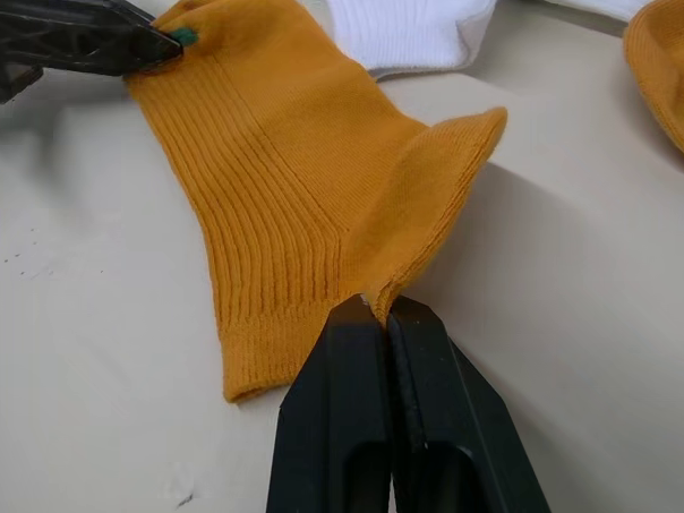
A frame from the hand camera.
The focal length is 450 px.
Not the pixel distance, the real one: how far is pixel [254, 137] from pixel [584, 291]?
roughly 11.5 centimetres
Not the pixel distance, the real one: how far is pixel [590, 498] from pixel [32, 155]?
roughly 25.4 centimetres
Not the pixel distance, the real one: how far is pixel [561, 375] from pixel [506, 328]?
roughly 1.6 centimetres
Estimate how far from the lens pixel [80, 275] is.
roughly 16.6 centimetres
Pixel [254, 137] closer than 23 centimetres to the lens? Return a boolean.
true
